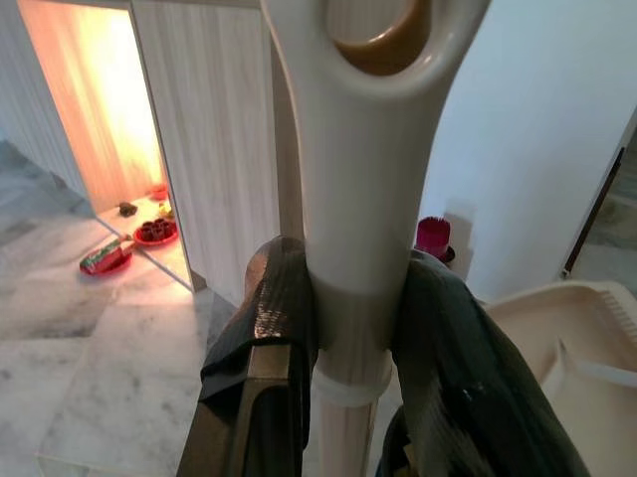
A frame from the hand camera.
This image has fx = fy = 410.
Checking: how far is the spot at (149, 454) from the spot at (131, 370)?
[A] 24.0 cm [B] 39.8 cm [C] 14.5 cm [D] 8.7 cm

A

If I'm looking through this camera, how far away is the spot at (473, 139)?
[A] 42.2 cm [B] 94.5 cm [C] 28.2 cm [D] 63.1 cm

B

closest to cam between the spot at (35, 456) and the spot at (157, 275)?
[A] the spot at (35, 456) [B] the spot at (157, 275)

A

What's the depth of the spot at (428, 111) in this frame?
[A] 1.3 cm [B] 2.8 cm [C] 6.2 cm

C

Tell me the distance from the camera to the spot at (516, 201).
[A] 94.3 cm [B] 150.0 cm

A

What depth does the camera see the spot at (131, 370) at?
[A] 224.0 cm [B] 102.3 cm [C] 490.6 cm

B

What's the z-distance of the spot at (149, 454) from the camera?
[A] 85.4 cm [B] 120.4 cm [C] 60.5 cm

A

